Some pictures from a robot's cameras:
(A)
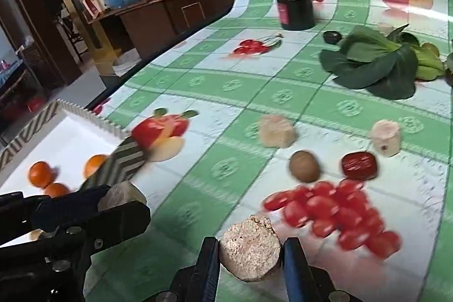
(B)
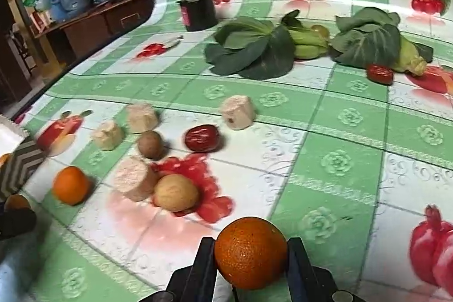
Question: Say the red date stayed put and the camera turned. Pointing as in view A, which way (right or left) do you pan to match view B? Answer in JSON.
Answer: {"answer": "right"}

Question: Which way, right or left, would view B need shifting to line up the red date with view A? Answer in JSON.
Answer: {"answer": "right"}

